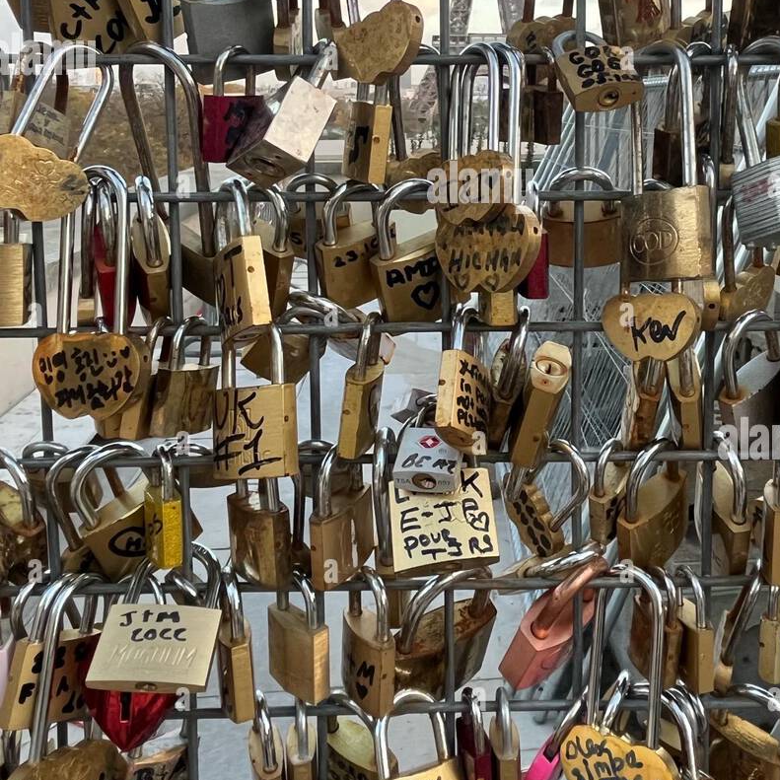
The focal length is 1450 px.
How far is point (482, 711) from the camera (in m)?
0.535
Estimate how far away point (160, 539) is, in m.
0.512
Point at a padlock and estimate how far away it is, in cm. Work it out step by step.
Location: (668, 212)
Opposite edges: (665, 278), (675, 44)
Span in pixels = sqrt((675 - 665)^2 + (278 - 44)^2) = 234 px
Physical span: about 7.8 cm
Distance = focal length * physical span / span in pixels = 1450 * 7.8 / 234 = 48.3 cm
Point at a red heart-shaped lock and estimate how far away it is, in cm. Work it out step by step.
Location: (127, 714)
Opposite edges: (87, 707), (165, 718)
Span in pixels = sqrt((165 - 87)^2 + (718 - 707)^2) = 79 px
Physical span: about 2.8 cm
Distance = focal length * physical span / span in pixels = 1450 * 2.8 / 79 = 51.4 cm
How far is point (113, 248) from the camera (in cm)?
49.9
